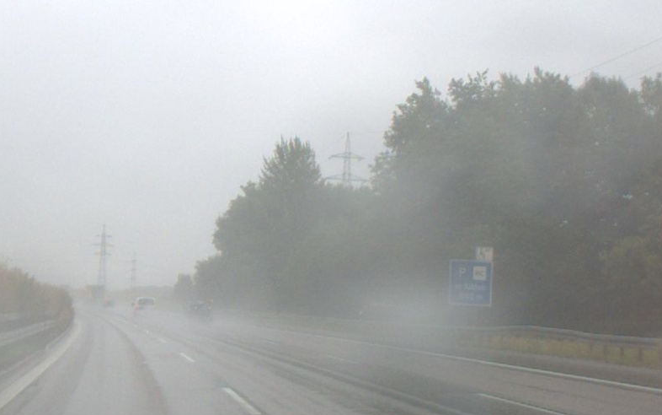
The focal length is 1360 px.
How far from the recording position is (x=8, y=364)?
28.3 metres

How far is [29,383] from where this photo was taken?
2473 cm

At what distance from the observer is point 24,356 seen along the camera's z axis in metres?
32.4

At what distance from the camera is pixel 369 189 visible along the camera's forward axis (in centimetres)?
6480

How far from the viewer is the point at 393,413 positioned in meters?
63.8

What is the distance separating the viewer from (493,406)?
64111mm

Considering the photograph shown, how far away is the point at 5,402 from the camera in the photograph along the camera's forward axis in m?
20.0

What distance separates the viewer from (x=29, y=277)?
43712 millimetres
